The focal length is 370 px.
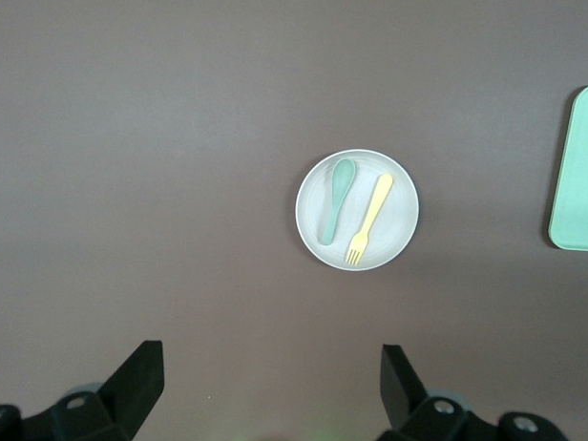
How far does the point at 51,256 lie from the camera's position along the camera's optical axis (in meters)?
0.656

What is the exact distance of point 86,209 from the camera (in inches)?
25.20

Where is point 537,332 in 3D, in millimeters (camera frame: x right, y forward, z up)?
(433, 645, -199)

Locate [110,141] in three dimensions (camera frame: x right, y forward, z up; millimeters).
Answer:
(-308, 620, 132)

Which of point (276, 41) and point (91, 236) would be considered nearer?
point (276, 41)

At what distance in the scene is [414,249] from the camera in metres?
0.632

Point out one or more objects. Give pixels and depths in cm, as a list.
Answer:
- fork (368, 219): 61.7 cm
- plate (400, 222): 61.8 cm
- spoon (336, 201): 61.0 cm

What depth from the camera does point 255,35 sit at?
58.5 centimetres

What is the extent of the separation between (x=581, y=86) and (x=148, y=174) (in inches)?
28.10

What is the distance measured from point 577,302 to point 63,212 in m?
0.910

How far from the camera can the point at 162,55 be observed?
59.4cm

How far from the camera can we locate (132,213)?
0.638m

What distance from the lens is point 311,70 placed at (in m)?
0.591

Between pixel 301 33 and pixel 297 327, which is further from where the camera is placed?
pixel 297 327

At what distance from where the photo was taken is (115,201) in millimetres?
636

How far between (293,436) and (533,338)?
0.475 meters

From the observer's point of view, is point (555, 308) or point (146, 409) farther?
point (555, 308)

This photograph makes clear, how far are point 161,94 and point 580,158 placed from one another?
0.686m
